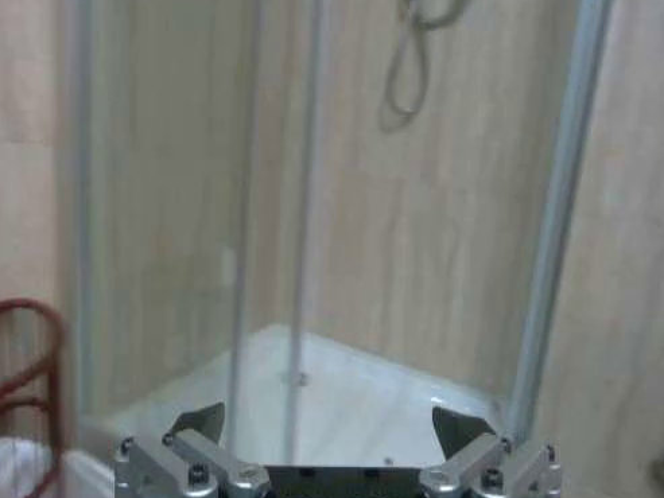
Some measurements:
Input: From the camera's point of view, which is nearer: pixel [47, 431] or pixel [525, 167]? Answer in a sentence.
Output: Weighing pixel [47, 431] against pixel [525, 167] for camera distance, the nearer is pixel [47, 431].
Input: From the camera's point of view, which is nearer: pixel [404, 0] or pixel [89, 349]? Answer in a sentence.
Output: Weighing pixel [404, 0] against pixel [89, 349] for camera distance, the nearer is pixel [89, 349].
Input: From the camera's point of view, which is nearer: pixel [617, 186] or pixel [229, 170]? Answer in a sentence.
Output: Weighing pixel [617, 186] against pixel [229, 170] for camera distance, the nearer is pixel [229, 170].
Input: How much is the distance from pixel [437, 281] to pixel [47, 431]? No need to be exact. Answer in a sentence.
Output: Measured point to point, pixel [437, 281] and pixel [47, 431] are 105 cm apart.
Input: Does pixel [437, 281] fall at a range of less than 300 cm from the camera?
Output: yes
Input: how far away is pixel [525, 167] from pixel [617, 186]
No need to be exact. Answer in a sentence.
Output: The distance of pixel [617, 186] from pixel [525, 167] is about 22 cm.
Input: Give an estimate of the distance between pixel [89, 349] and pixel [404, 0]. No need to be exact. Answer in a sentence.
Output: The distance from pixel [89, 349] to pixel [404, 0] is 114 cm.
